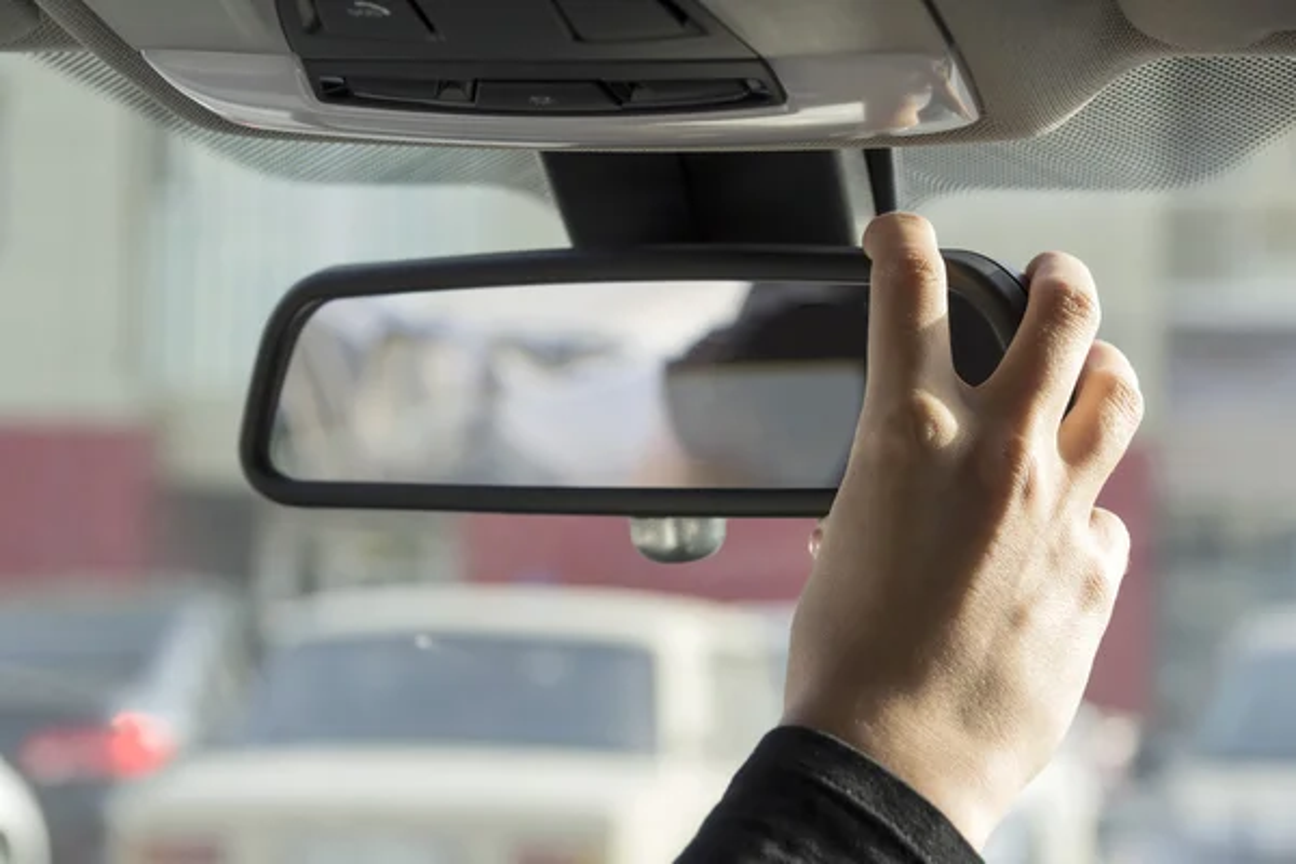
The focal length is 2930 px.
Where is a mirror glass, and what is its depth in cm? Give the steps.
Pixel: (582, 385)
Endpoints: (284, 398), (990, 353)
Size in pixels = √((990 - 284)² + (398 - 353)²) = 707 px
Real size ≈ 21.9 cm
Distance = focal length · real size / size in pixels = 2930 · 21.9 / 707 = 90.8 cm
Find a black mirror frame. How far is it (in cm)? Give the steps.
Pixel: (571, 266)
Endpoints: (247, 415), (1024, 292)
Size in pixels = √((1024 - 247)² + (415 - 292)²) = 787 px
Real size ≈ 23.5 cm
Distance = focal length · real size / size in pixels = 2930 · 23.5 / 787 = 87.5 cm
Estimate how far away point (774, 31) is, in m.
0.702
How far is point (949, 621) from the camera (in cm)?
67.0
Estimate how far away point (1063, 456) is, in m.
0.680
